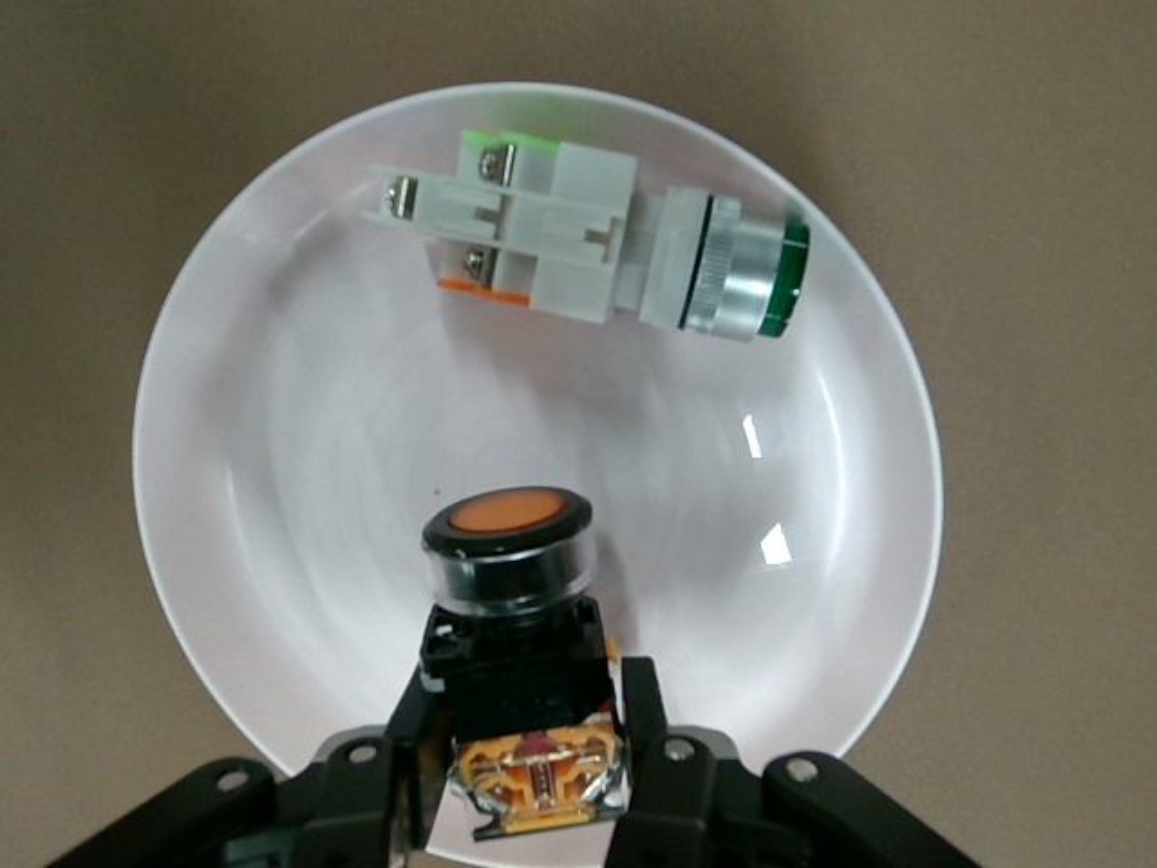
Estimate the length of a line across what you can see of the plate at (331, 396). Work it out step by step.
Actual size ~ 17.9 cm
Edge pixels: (134, 428), (933, 425)
Apparent size = sqrt((933 - 134)**2 + (428 - 425)**2) = 799 px
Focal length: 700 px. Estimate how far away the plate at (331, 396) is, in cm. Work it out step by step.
Depth = focal length * actual size / apparent size = 700 * 17.9 / 799 = 15.7 cm
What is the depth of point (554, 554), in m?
0.132
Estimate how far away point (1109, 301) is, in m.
0.150
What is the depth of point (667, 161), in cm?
13.8
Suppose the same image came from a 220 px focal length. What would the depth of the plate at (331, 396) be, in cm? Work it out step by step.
Depth = focal length * actual size / apparent size = 220 * 17.9 / 799 = 4.9 cm
